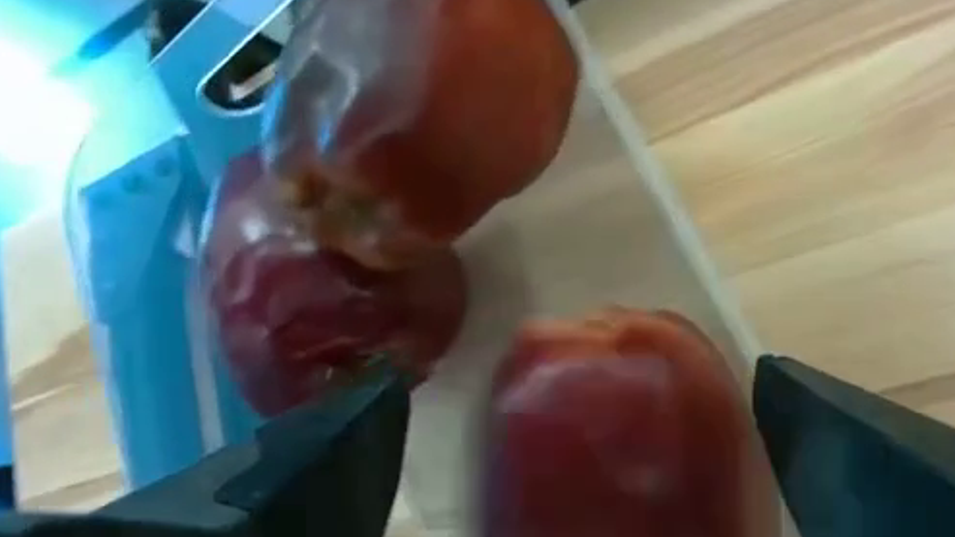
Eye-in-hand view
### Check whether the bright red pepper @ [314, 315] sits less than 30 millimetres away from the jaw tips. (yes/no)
No.

